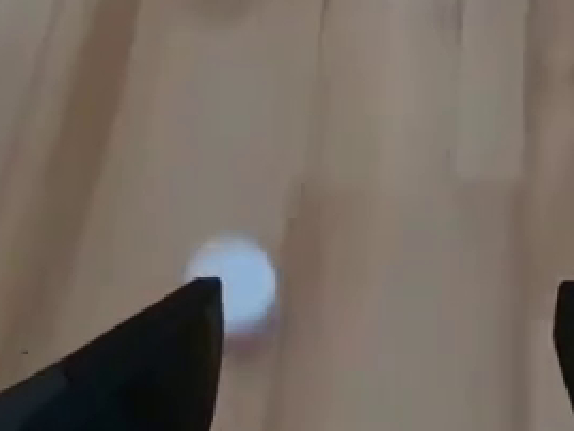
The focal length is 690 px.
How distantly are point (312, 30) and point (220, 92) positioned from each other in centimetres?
7.3

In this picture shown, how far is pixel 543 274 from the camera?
0.386 metres

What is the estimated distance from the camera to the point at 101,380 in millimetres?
73

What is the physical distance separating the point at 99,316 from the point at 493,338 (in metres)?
0.212

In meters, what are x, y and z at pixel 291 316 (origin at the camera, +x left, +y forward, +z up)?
(-0.003, 0.374, -0.054)

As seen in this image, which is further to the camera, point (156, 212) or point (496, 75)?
point (496, 75)

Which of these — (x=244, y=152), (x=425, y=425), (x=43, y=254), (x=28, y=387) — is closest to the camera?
(x=28, y=387)

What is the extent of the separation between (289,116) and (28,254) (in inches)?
6.48

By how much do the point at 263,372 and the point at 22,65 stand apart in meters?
0.232

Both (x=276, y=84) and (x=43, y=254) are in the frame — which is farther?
(x=276, y=84)

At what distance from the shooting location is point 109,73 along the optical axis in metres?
0.422

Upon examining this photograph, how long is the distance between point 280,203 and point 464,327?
12.3cm

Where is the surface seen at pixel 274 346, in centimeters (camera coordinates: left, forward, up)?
(0.6, 36.9, -6.9)

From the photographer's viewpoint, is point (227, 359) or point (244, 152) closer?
point (227, 359)

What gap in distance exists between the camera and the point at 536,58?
0.437 metres

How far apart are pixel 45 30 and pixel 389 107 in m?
0.215

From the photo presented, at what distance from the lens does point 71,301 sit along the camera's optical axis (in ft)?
1.225

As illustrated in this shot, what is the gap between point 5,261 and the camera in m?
0.380

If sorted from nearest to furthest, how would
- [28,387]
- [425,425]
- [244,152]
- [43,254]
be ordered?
[28,387], [425,425], [43,254], [244,152]

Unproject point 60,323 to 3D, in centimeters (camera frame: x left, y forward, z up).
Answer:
(11.7, 36.9, -5.6)

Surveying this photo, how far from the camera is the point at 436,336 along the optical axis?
373 mm

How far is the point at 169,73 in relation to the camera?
42.3 cm

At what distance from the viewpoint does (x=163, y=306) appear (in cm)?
9.6
